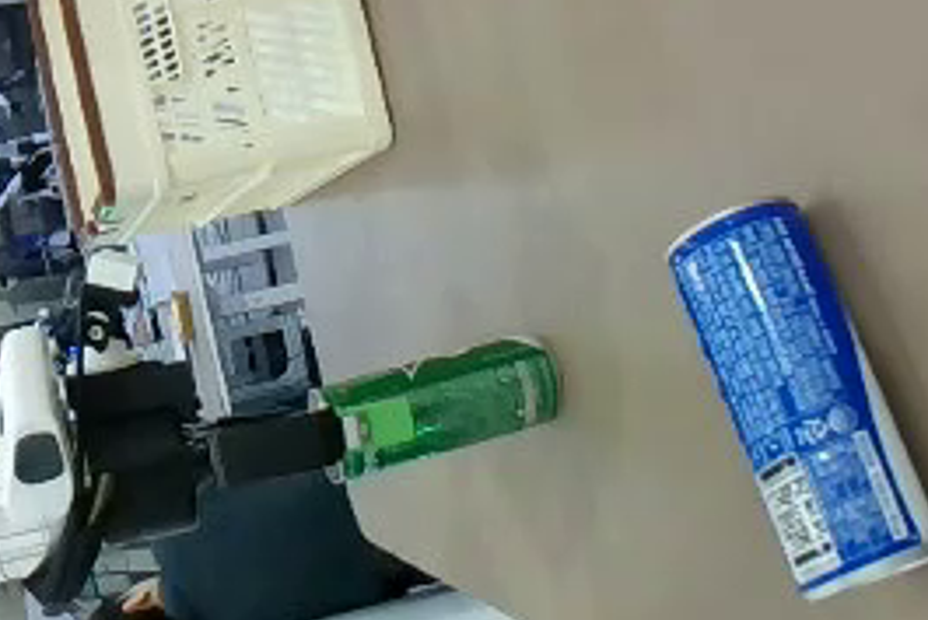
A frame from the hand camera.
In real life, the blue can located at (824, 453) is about 133 millimetres long.
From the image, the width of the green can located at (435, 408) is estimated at 49 millimetres.
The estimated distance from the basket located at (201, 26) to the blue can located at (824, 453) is 566 millimetres.
